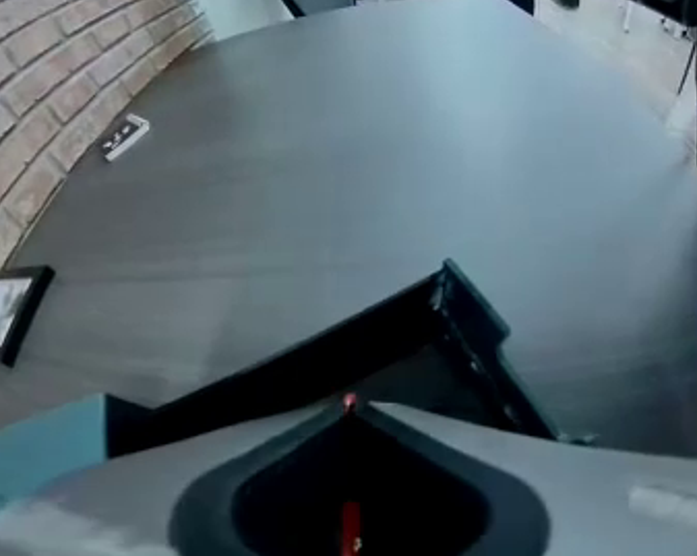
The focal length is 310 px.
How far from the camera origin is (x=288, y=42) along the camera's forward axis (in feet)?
1.563

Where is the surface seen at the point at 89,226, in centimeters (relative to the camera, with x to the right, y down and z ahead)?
(-29.9, -5.4, 29.5)

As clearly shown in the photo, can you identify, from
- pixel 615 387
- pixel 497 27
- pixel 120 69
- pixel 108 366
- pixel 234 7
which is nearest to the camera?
pixel 615 387

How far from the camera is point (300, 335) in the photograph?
0.595 ft

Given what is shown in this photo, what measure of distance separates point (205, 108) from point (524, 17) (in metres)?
0.541

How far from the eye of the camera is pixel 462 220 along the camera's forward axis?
0.201 meters

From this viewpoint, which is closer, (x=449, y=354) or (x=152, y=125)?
(x=449, y=354)

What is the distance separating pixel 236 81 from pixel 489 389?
20.21 inches

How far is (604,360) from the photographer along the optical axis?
138 mm

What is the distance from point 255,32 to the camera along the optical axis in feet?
1.901

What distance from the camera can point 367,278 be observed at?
19.3cm

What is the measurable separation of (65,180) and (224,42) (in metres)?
0.487

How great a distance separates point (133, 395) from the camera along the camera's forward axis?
180mm

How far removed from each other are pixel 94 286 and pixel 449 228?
308 millimetres

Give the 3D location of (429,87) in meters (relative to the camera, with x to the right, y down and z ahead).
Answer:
(0.089, -0.204, 0.295)

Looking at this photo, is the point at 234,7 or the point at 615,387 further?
the point at 234,7

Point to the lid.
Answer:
(11, 464)

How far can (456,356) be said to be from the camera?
15.8 cm
